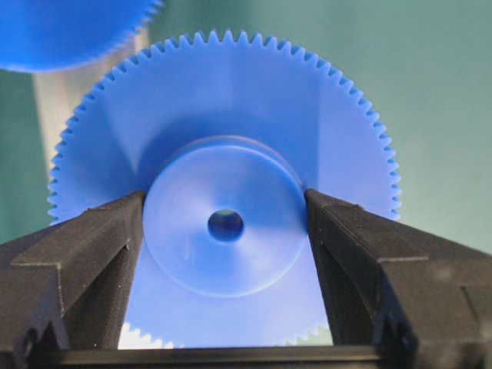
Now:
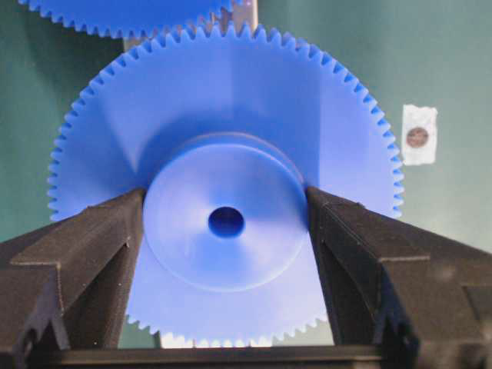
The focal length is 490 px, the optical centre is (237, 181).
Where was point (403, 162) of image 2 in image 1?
hidden
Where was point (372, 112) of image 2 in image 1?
moved
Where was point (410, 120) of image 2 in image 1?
hidden
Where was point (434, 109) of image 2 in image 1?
hidden
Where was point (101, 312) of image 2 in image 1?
on the gripper
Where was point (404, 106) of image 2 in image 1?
hidden
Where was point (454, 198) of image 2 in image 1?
hidden
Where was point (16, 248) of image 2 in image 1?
on the gripper
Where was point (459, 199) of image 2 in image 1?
hidden
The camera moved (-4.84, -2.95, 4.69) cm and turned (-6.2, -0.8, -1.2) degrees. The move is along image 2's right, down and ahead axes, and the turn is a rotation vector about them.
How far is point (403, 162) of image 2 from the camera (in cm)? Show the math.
Match in image 1: hidden, so can't triangulate
Depth by eye ≈ 27.0 cm
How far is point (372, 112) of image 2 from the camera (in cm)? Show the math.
Match in image 1: it moved, so can't triangulate
Depth by eye ≈ 16.4 cm
